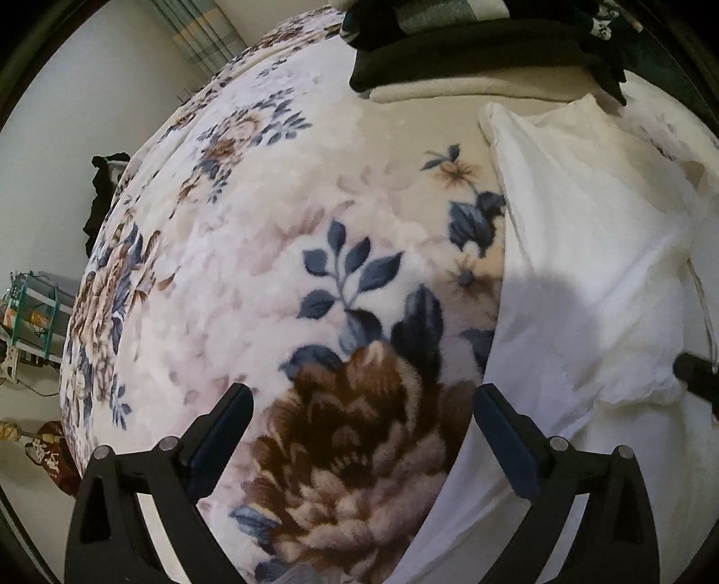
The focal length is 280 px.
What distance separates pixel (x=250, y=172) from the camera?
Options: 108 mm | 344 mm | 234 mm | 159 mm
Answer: 234 mm
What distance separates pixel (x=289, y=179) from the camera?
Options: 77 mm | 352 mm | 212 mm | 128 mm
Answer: 212 mm
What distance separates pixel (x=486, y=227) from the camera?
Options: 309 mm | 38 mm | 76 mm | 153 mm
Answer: 153 mm
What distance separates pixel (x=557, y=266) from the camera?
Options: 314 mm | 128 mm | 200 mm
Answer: 128 mm
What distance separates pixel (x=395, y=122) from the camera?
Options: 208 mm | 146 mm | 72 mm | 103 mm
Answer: 208 mm
